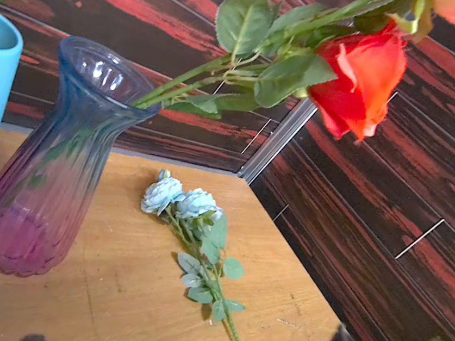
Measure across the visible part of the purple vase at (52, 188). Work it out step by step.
Physical span ~ 22.7 cm
Edges: (9, 274), (119, 57)
Span in the image = sqrt((119 - 9)**2 + (274 - 57)**2) = 243 px
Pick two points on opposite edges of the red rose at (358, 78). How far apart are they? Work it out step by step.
Physical span ~ 5.7 cm
Edges: (347, 37), (374, 131)
Span in the image = sqrt((374 - 347)**2 + (131 - 37)**2) = 98 px
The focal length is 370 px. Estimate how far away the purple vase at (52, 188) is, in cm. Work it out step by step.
Depth = focal length * physical span / span in the image = 370 * 22.7 / 243 = 34.6 cm
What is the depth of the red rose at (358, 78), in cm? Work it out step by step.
Depth = focal length * physical span / span in the image = 370 * 5.7 / 98 = 21.5 cm
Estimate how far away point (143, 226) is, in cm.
54.8
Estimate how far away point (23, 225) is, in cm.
34.1
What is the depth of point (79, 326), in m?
0.375
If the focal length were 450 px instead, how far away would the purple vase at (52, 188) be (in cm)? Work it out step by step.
Depth = focal length * physical span / span in the image = 450 * 22.7 / 243 = 42.0 cm
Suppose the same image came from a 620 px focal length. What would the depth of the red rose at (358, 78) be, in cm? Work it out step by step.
Depth = focal length * physical span / span in the image = 620 * 5.7 / 98 = 36.1 cm
